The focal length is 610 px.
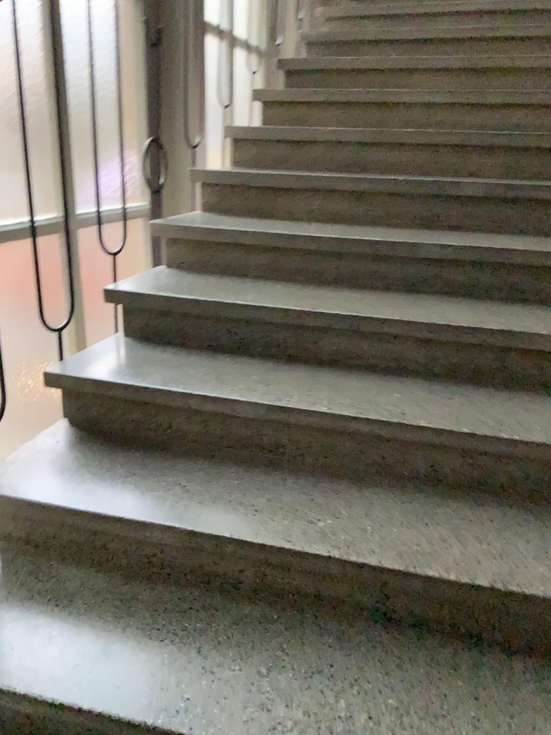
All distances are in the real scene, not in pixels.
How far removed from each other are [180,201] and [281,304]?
72cm

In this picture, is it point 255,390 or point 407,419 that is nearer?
point 407,419

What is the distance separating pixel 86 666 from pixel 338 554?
0.49 metres

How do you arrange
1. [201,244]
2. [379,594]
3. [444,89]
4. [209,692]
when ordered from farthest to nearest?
[444,89] → [201,244] → [379,594] → [209,692]

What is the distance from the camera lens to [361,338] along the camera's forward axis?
1671 mm

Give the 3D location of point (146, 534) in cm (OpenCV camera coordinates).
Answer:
(-27, 37, 128)

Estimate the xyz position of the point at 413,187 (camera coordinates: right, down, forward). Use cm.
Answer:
(50, -62, 218)

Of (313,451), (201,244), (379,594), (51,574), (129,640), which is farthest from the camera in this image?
(201,244)

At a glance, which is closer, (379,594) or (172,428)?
(379,594)

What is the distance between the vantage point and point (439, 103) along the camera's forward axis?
255 cm

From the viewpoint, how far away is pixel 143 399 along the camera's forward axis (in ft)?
5.08

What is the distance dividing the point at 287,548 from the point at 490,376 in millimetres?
753

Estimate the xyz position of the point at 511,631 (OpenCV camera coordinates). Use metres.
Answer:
(0.45, 0.51, 1.15)

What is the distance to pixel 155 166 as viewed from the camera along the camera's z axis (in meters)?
2.11

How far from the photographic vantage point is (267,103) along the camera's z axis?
2.83 m

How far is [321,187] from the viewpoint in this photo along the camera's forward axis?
89.4 inches

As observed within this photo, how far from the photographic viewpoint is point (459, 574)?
1117 mm

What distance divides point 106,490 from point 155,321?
2.02 ft

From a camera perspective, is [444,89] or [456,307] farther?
[444,89]

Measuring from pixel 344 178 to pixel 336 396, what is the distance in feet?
3.69

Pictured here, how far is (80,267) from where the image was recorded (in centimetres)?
220

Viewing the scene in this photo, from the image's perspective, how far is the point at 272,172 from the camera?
2297 millimetres

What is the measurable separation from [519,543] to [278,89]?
7.94 feet
